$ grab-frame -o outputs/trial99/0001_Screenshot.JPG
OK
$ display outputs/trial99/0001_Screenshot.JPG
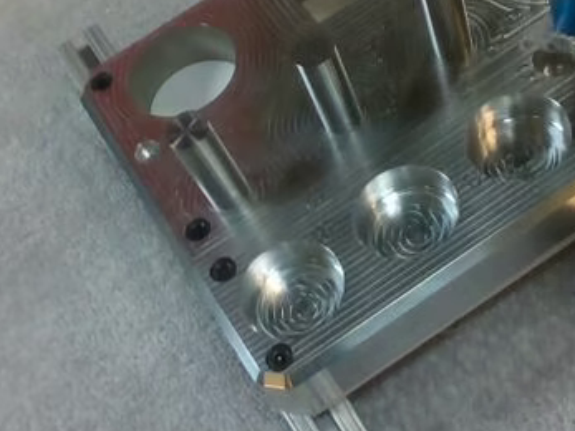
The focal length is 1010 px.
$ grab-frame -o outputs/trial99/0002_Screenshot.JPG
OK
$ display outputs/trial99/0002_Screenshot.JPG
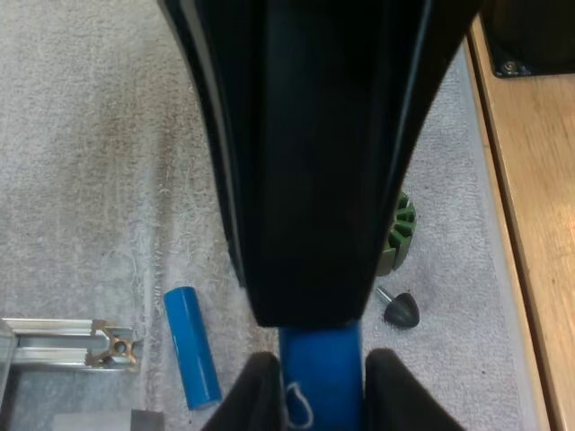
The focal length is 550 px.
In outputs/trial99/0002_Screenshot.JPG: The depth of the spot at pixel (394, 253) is 28.7 centimetres.
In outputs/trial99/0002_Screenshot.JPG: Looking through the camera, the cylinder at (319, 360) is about 9.3 centimetres away.
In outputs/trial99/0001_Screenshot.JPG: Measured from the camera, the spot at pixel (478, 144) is 38.5 centimetres away.
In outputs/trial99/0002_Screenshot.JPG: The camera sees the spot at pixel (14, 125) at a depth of 37.5 centimetres.
